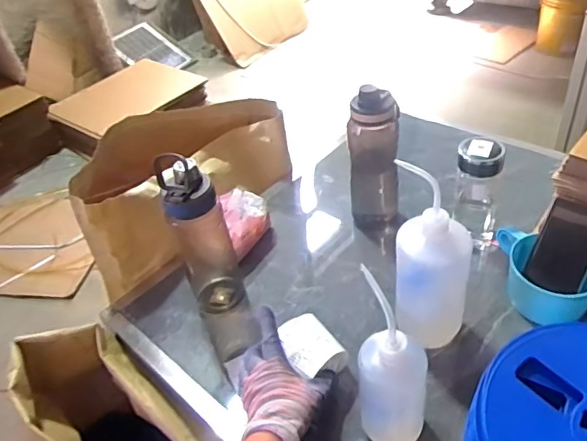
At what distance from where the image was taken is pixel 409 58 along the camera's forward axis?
2166 mm

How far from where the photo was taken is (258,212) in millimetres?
818

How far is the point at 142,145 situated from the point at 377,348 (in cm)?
54.6

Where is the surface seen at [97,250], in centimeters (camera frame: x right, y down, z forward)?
(-30.7, 4.6, 78.1)

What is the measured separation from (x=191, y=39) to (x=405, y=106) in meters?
1.33

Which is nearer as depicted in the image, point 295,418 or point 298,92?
point 295,418

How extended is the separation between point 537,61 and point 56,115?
79.08 inches

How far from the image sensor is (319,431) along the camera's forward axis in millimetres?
619

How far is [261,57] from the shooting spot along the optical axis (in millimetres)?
2178

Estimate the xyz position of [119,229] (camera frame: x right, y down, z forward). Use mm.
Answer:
(-264, 12, 751)

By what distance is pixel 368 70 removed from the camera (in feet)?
6.92

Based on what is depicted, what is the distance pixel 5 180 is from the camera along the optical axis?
148.6 cm

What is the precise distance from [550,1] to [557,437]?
216.7 centimetres

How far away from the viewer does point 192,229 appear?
2.126 ft

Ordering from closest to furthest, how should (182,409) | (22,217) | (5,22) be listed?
1. (182,409)
2. (22,217)
3. (5,22)

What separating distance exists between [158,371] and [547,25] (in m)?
2.15

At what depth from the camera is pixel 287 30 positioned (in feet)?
8.06

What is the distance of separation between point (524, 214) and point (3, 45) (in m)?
1.73

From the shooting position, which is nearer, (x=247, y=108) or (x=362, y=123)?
(x=362, y=123)

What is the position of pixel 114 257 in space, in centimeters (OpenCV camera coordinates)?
(-27.7, 5.5, 77.2)

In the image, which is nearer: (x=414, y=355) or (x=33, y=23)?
(x=414, y=355)

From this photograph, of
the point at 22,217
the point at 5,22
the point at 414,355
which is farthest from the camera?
the point at 5,22

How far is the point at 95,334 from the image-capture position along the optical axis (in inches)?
27.70
